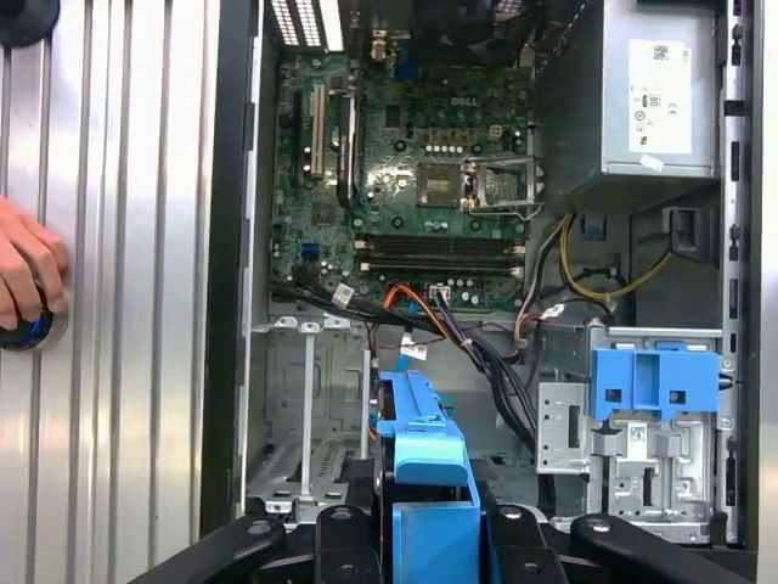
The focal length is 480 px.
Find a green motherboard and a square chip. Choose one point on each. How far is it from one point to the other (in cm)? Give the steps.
Green motherboard: at (401, 161), depth ≈ 46.6 cm
Square chip: at (439, 181), depth ≈ 46.5 cm
Offset across the image ≈ 4.2 cm
Depth offset = 46.6 − 46.5 = 0.1 cm
Total distance = √(offset across the image² + depth offset²) = √(4.2² + 0.1²) = 4.2 cm
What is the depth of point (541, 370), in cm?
39.0
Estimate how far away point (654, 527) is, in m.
0.316
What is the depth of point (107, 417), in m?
0.472
